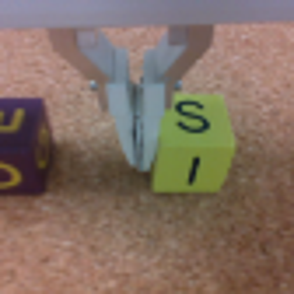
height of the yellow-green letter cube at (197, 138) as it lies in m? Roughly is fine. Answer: 0.04 metres.
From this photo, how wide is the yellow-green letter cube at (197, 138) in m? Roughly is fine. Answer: 0.03 metres.
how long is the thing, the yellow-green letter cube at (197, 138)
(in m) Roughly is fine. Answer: 0.04 metres.
